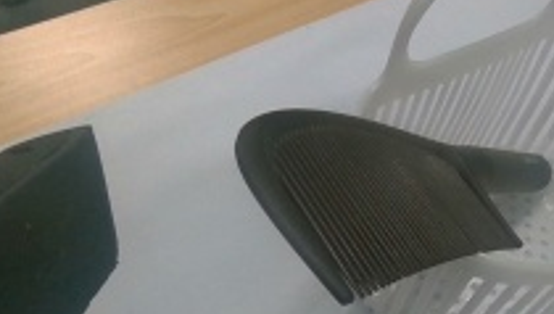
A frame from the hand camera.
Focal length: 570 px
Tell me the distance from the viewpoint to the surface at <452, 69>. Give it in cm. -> About 20.7 cm.
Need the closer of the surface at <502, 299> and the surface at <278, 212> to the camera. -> The surface at <278, 212> sits closer.
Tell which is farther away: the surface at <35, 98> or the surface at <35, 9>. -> The surface at <35, 9> is further away.
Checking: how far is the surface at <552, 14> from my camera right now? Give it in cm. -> The camera is 21.8 cm from the surface at <552, 14>.
